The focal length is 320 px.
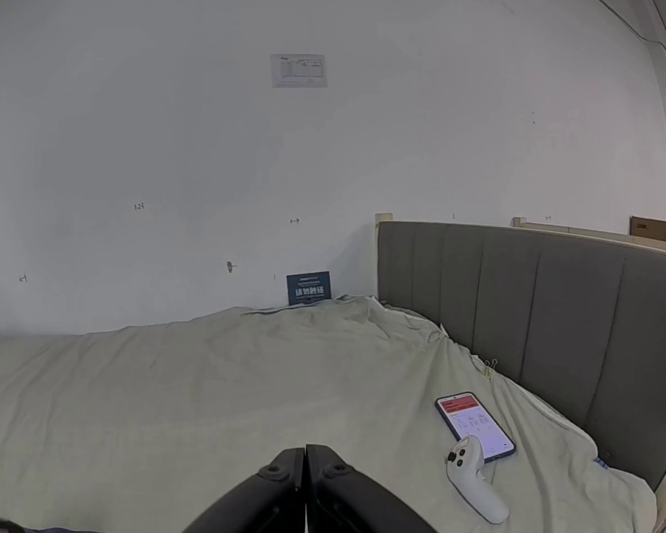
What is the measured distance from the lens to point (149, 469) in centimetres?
35.4

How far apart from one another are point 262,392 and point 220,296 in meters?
0.71

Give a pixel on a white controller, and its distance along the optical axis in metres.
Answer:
(473,481), 0.307 metres

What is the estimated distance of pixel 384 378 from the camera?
0.60 m

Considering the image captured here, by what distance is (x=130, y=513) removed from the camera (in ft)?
0.88

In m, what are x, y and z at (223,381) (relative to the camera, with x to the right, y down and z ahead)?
(-0.235, 0.242, 0.622)

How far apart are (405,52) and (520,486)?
5.230ft

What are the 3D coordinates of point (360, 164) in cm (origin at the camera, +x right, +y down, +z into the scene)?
(11.5, -42.2, 128.1)

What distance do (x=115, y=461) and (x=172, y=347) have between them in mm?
495

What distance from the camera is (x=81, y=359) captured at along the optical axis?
727mm

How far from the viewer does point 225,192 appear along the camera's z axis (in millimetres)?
1164

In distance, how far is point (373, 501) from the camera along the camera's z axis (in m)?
0.06

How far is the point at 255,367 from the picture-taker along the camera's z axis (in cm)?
68.0

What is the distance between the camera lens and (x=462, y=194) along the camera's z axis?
1.42m

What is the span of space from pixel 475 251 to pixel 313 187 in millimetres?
764

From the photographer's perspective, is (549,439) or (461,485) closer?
(461,485)

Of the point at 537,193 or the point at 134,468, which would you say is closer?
the point at 134,468

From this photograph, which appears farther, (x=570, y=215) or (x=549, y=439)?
(x=570, y=215)

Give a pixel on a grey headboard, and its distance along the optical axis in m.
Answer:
[558,323], 0.421 m
